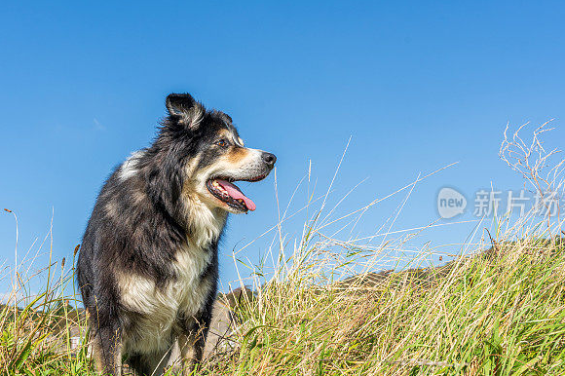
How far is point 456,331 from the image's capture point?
3066mm

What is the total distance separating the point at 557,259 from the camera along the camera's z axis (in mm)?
4099

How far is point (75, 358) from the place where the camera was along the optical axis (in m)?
3.87

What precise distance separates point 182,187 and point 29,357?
166 centimetres

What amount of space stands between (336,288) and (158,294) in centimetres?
140

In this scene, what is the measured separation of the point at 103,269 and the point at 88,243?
444mm

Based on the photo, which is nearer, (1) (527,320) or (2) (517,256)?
(1) (527,320)

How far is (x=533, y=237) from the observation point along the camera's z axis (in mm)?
4521

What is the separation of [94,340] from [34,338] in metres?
0.51

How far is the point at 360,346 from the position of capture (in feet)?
11.1

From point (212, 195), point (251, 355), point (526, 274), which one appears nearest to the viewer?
point (251, 355)

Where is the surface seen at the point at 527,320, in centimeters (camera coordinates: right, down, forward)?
(141, 77, 326)

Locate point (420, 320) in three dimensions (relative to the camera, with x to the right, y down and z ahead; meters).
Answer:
(0.78, 0.76, 3.19)

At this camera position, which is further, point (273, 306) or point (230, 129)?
point (230, 129)

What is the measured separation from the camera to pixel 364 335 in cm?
343

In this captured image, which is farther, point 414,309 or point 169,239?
point 169,239

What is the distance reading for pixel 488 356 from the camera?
9.79ft

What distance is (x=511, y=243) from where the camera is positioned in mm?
4403

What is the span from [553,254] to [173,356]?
3.17 m

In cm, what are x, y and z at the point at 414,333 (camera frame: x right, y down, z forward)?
(73, 81, 312)

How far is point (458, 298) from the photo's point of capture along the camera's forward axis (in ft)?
11.4

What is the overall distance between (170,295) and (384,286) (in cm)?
166

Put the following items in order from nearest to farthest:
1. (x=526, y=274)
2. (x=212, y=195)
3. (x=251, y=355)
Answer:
(x=251, y=355) < (x=526, y=274) < (x=212, y=195)
